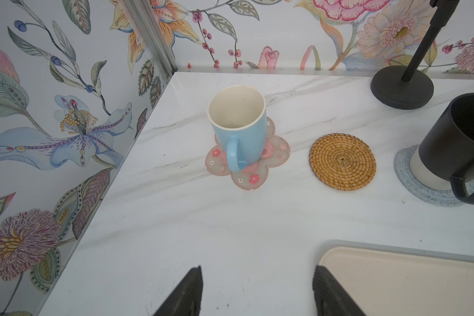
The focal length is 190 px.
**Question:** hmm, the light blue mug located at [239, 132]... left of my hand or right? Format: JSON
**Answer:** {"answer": "left"}

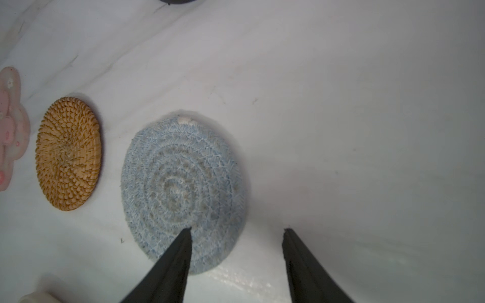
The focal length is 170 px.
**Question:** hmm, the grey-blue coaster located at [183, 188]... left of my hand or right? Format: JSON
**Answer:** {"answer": "left"}

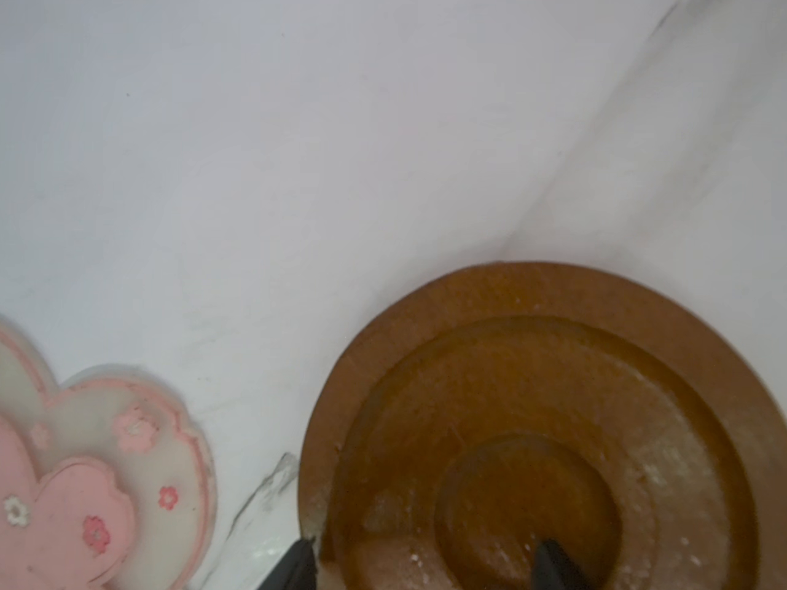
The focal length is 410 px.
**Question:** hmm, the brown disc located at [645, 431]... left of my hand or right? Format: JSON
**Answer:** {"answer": "right"}

